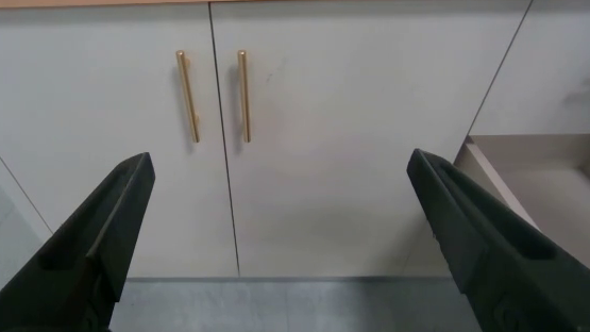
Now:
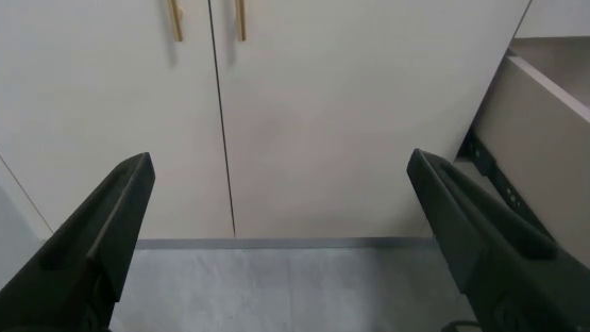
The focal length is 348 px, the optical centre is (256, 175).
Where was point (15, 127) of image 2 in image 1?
[55, 196]
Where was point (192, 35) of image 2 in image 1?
[207, 135]
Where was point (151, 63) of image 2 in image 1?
[172, 152]
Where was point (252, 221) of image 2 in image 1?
[254, 264]
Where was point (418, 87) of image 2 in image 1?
[393, 167]
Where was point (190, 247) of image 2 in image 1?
[199, 280]
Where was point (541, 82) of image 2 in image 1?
[492, 170]
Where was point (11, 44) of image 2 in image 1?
[58, 139]
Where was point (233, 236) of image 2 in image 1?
[237, 274]
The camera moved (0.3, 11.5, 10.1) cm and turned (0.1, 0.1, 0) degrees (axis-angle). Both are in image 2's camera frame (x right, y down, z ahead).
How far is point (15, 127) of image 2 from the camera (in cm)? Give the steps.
In image 1: (55, 196)
Lens distortion: small
With the camera's turn undone = (55, 196) rotated by (-0.1, -0.1, 0) degrees = (54, 197)
Disparity in y = 197 − 127 = 70 px
Pixels from centre = 197 − 175 = 22 px
Depth = (focal length × move down − pixels from centre × move ahead) ÷ disparity = (348 × 11.5 − 22 × 10.1) ÷ 70 = (4002 − 222.2) ÷ 70 = 3779.8 ÷ 70 = 54.0 cm
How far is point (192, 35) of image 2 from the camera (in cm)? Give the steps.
In image 1: (207, 135)
Lens distortion: small
With the camera's turn undone = (207, 135) rotated by (-0.1, -0.1, 0) degrees = (206, 136)
Disparity in y = 136 − 35 = 101 px
Pixels from centre = 136 − 175 = -39 px
Depth = (focal length × move down − pixels from centre × move ahead) ÷ disparity = (348 × 11.5 − (-39) × 10.1) ÷ 101 = (4002 − (-393.9)) ÷ 101 = 4395.9 ÷ 101 = 43.5 cm
